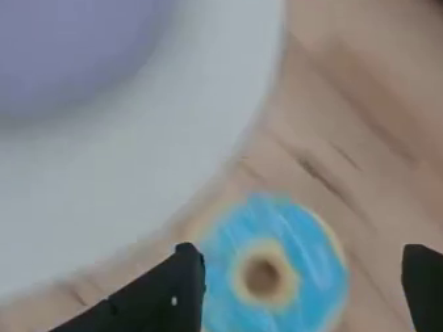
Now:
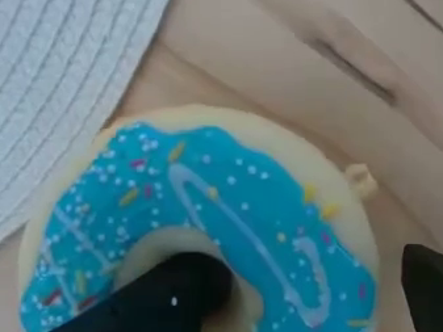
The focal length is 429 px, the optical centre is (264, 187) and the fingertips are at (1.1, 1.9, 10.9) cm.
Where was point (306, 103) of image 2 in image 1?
[301, 191]
